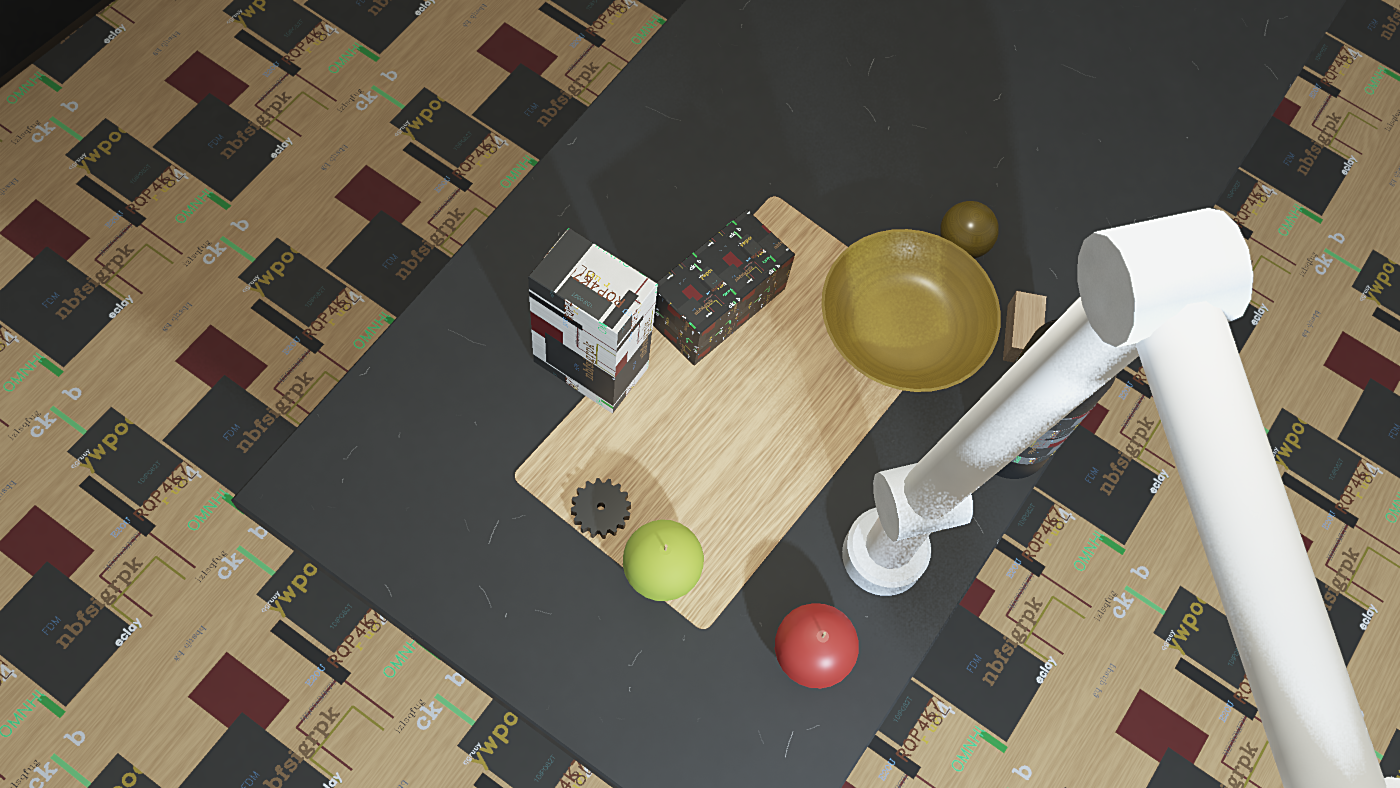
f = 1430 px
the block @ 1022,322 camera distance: 4.5 ft
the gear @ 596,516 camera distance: 4.2 ft
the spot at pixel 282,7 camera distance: 7.3 ft
